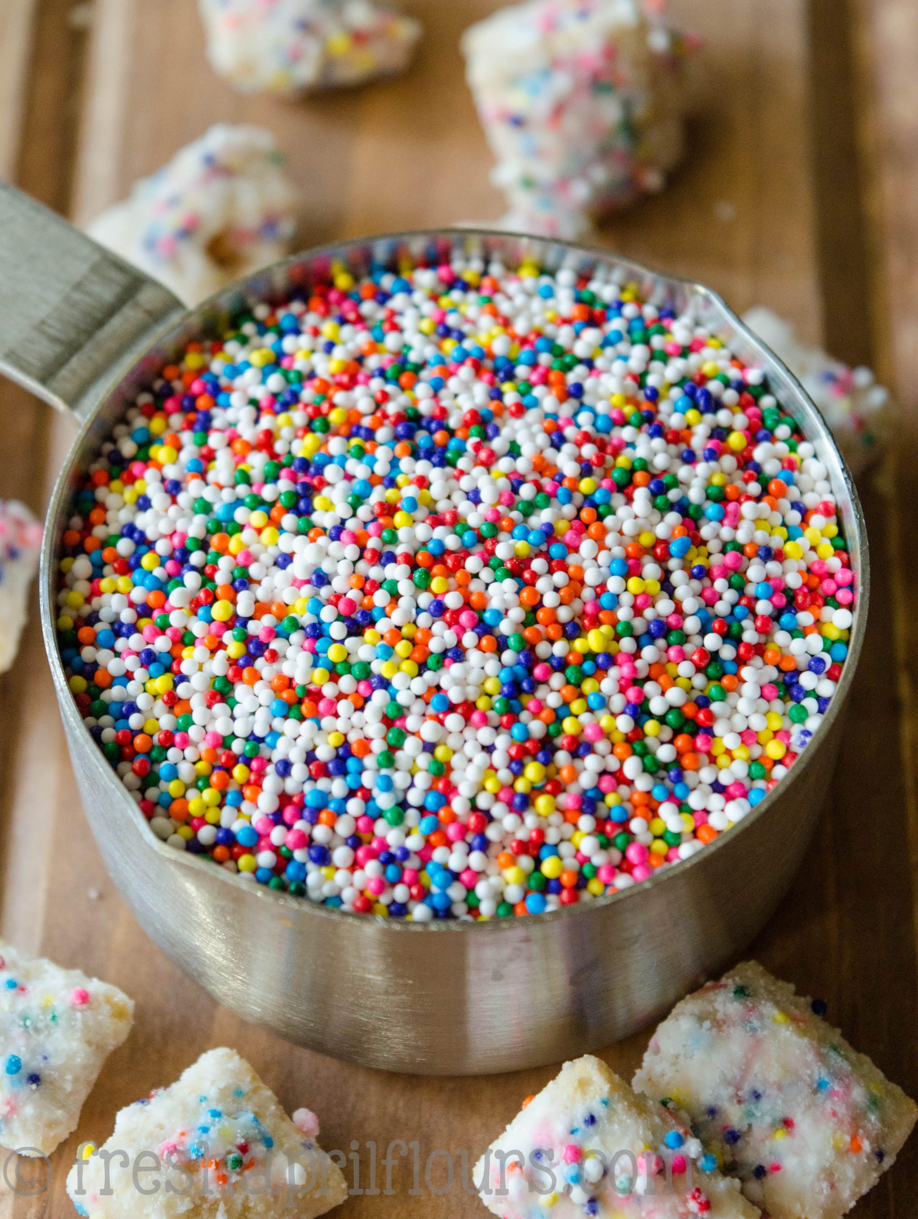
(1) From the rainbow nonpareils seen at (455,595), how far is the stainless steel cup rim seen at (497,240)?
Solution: 4.2 cm
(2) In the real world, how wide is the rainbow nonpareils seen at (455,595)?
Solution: 7.4 cm
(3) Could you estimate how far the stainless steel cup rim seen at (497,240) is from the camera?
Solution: 19.2 cm
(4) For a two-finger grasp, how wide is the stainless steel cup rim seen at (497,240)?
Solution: 7.9 cm
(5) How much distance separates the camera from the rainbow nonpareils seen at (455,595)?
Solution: 17.1 cm
